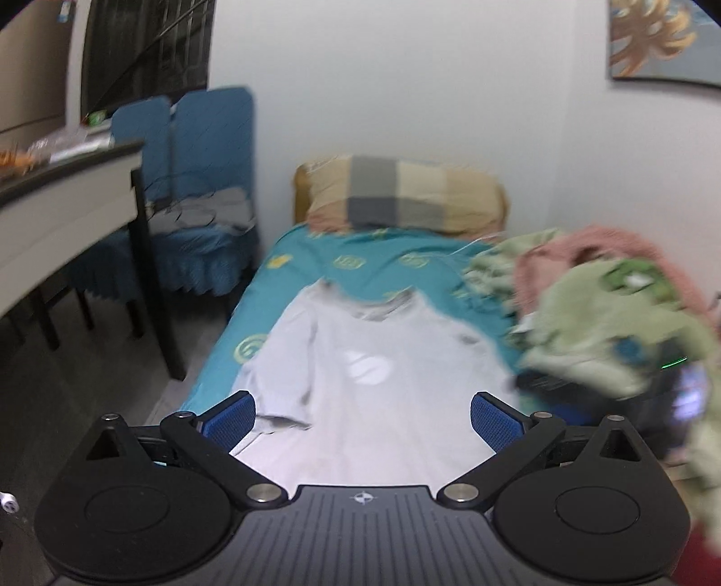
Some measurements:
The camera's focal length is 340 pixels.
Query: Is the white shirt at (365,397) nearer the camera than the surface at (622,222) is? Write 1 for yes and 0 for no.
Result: 1
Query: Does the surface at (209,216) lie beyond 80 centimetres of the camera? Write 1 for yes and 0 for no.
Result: 1
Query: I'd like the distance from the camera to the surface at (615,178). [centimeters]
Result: approx. 87.7 centimetres
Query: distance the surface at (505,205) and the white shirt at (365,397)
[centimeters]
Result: approx. 109.8 centimetres
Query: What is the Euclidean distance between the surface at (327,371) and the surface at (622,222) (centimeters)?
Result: approx. 108.4 centimetres
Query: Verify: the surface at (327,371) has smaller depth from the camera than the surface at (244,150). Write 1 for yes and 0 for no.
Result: 1
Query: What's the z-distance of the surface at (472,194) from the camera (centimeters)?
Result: approx. 114.5 centimetres
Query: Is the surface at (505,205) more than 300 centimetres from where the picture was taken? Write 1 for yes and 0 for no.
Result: 0
